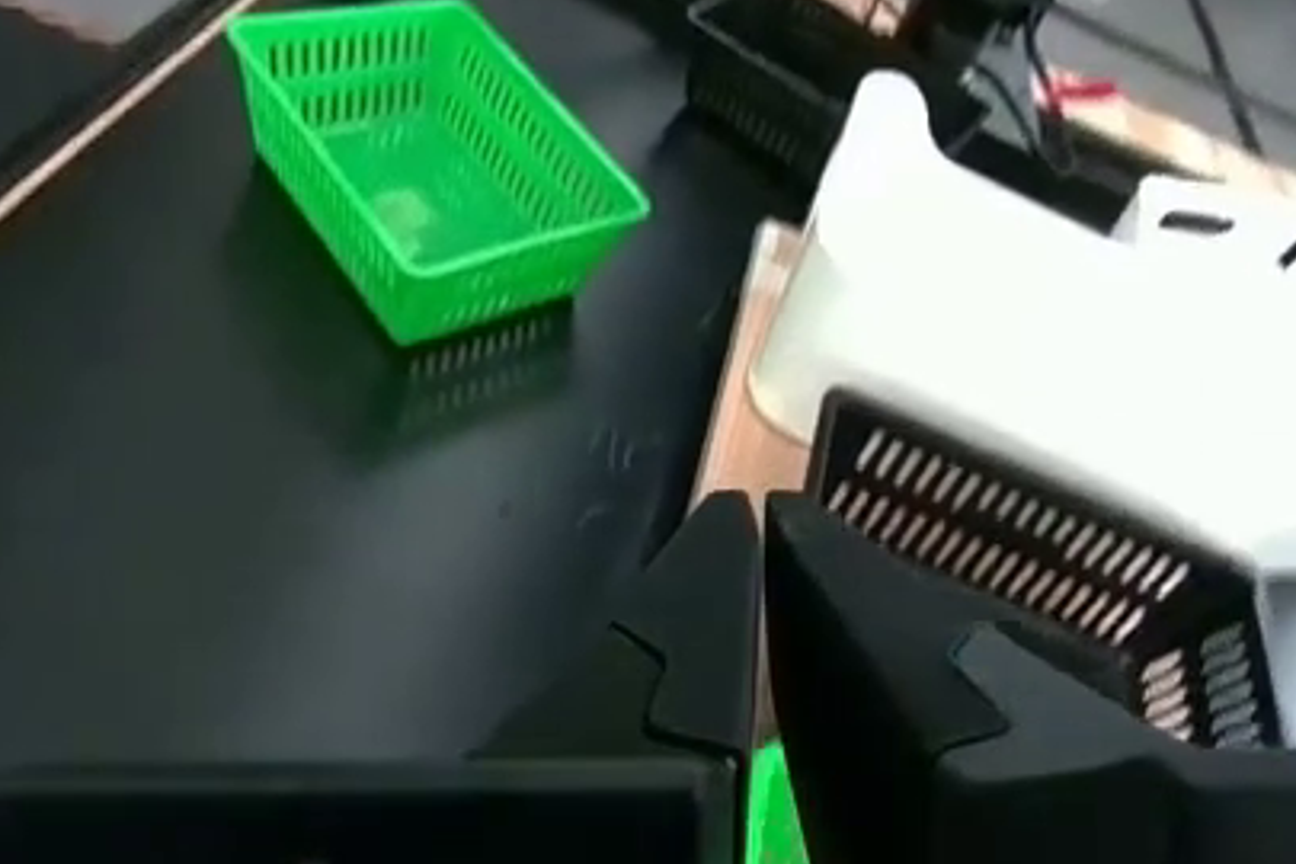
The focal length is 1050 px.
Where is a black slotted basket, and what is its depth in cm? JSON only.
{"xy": [948, 504], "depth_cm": 34.8}
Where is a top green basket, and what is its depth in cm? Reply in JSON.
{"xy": [456, 187], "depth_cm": 48.7}
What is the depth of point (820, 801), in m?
0.086
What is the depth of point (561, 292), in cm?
45.1
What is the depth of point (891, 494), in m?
0.349
